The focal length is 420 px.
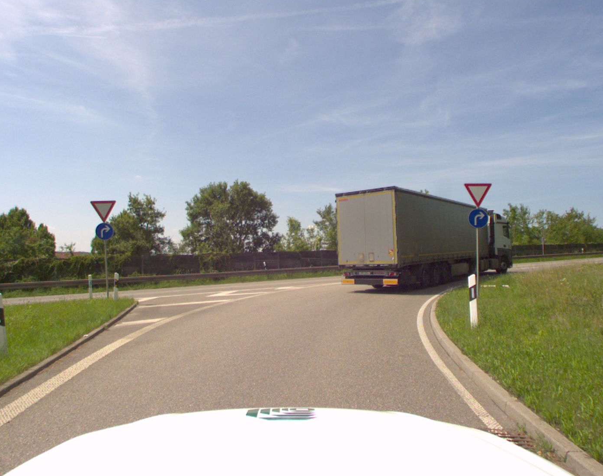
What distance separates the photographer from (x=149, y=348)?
262 inches

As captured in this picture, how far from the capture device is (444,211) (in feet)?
65.8

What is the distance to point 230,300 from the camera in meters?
14.6

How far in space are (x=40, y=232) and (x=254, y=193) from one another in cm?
2350

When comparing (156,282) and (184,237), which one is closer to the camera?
(156,282)

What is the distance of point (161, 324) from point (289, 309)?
145 inches

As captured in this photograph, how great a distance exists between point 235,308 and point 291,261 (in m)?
20.5

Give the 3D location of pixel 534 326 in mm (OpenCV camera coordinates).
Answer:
(4136, 1570, 7747)

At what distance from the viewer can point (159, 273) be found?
87.4ft

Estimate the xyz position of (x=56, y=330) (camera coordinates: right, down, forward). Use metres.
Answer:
(-4.33, 1.61, 7.08)

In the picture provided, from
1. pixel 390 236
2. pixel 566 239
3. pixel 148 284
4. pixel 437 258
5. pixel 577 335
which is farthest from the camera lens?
pixel 566 239

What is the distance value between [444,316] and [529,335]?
2372 millimetres

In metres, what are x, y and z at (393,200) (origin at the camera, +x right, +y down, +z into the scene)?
(3.30, -1.34, 15.50)

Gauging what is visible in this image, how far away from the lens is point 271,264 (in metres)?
31.5

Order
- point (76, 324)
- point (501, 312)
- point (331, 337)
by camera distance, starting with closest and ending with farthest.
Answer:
point (331, 337) → point (76, 324) → point (501, 312)

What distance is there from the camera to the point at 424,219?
17915mm

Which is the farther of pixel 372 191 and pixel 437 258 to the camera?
pixel 437 258

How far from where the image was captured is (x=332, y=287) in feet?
64.6

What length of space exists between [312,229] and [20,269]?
74.5ft

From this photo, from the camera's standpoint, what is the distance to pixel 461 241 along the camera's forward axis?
22.1 m

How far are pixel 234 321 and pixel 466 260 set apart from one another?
1828 cm

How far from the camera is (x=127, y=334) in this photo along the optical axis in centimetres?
799

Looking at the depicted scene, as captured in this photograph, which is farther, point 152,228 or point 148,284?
point 152,228
